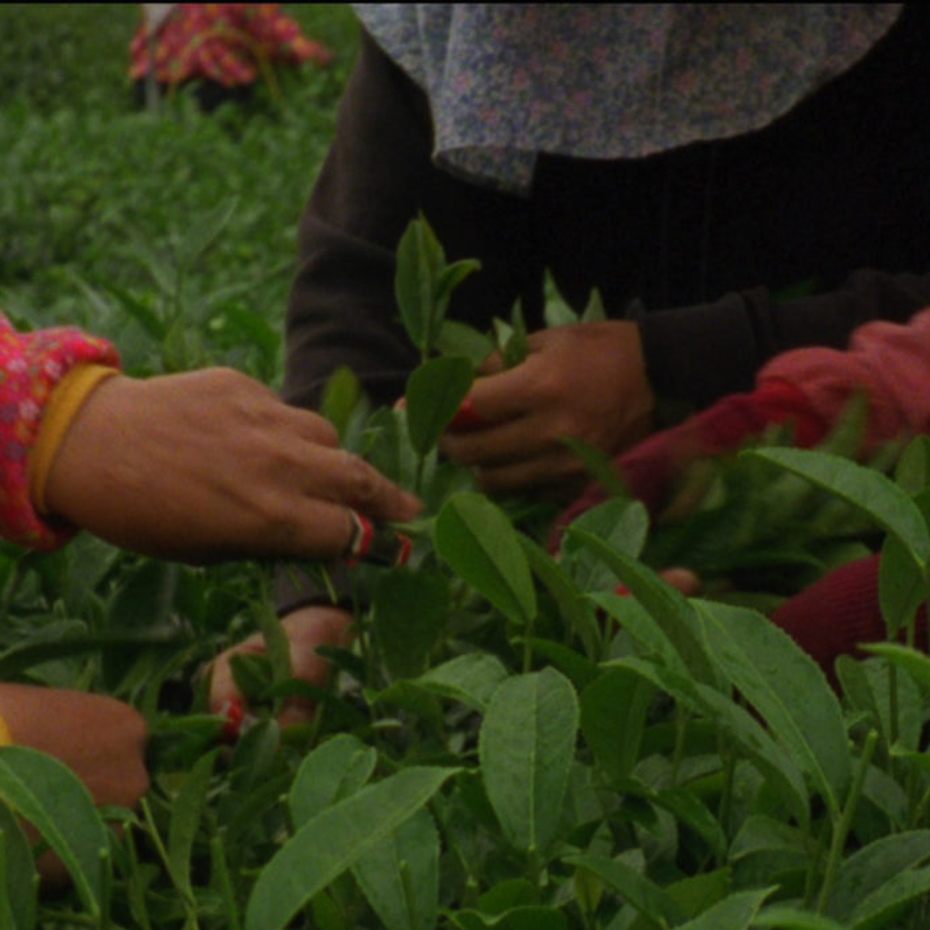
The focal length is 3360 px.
> From this vantage point, how far off is the point at column 14, row 442 in feet? Just the number.
4.7
> How far is the point at column 514, row 2 from the yellow cuff on sleeve at column 60, row 424 in feet? Just the number.
2.3
> How far is the yellow cuff on sleeve at column 60, row 424 from where the picture was taken in feet? Just the number.
4.8
> Please report the distance between the lens and the point at column 514, row 2. In feet, please. Just the number.
6.8
> Distance, the point at column 14, row 442 to the point at column 900, row 359 in feet? Just the number.
1.7
> The point at column 900, row 359 or the point at column 546, row 797: which one is farther away from the camera?
point at column 900, row 359
